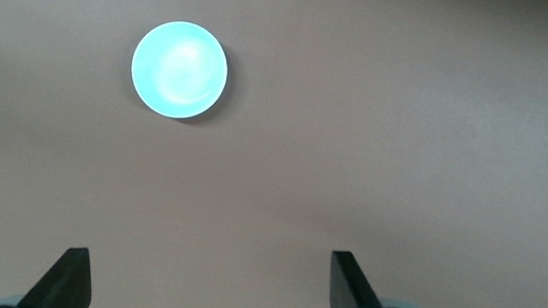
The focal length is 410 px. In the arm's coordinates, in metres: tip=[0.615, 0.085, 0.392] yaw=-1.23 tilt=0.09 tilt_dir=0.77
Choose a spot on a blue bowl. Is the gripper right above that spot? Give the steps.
Blue bowl: at (179, 68)
Where the gripper would land: (242, 144)
Offset right in the picture ≈ -0.083 m
Offset up in the picture ≈ 0.105 m
Picture right, in the arm's axes = (cos(yaw), sin(yaw)) = (cos(-1.23), sin(-1.23)) = (0.334, -0.942)
Picture up, in the arm's axes = (-sin(yaw), cos(yaw)) = (0.942, 0.334)
Move = offset right × picture right + offset up × picture up = -0.083 × (0.334, -0.942) + 0.105 × (0.942, 0.334) = (0.071, 0.113) m
Goal = tip + move = (0.615, 0.085) + (0.071, 0.113) = (0.686, 0.198) m
Length of the move = √(0.071² + 0.113²) = 0.133 m
Lined up (within 0.02 m)? 0.133 ≥ 0.02, so no
